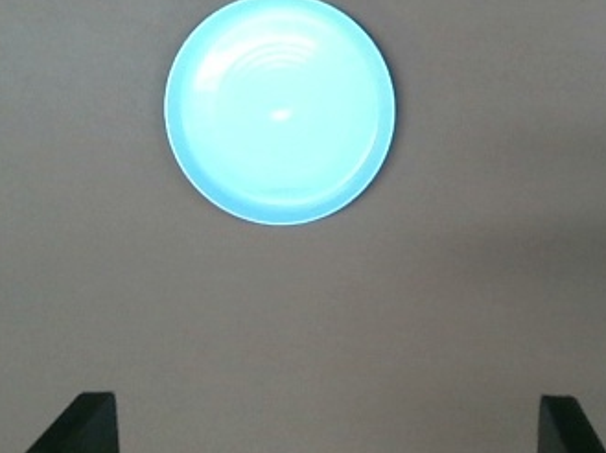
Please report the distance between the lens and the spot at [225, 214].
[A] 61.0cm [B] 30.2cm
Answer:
[A]
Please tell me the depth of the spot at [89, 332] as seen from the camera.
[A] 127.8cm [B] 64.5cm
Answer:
[B]
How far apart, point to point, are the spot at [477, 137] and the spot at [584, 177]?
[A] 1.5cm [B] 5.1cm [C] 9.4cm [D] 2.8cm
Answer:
[C]
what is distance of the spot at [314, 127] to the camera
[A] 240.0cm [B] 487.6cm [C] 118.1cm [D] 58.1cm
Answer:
[D]
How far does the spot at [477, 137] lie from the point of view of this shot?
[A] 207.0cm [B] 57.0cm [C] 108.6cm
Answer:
[B]
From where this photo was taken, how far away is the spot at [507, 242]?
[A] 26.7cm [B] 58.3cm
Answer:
[B]
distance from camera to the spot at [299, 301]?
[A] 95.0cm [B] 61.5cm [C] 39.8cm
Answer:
[B]
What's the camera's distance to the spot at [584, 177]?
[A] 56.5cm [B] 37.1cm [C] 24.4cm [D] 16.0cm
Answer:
[A]
